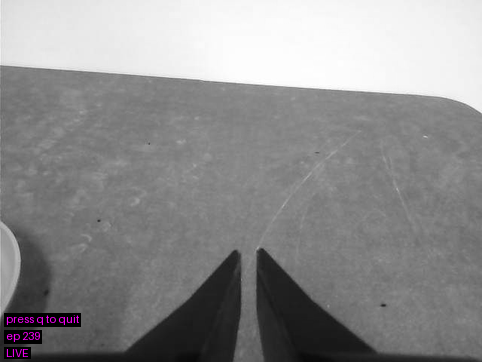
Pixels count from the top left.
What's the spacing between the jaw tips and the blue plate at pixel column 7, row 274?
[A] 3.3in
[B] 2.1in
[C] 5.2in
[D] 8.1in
D
